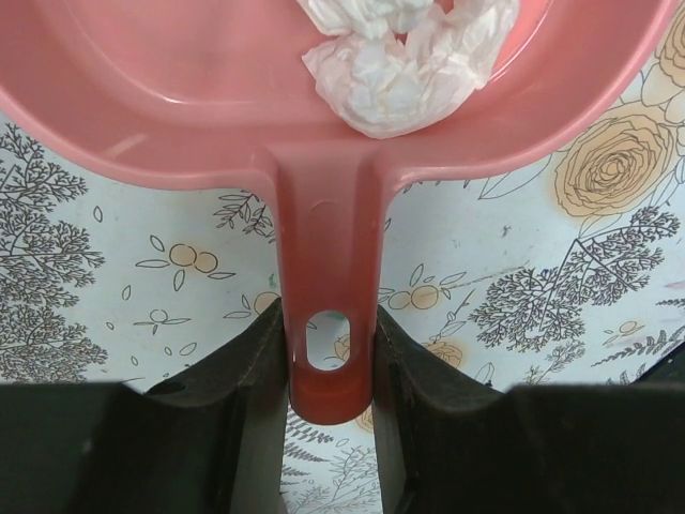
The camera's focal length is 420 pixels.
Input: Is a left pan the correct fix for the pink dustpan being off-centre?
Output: yes
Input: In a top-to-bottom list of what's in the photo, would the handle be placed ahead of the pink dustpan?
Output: no
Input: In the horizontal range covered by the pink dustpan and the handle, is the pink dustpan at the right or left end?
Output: left
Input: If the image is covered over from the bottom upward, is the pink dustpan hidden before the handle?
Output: no
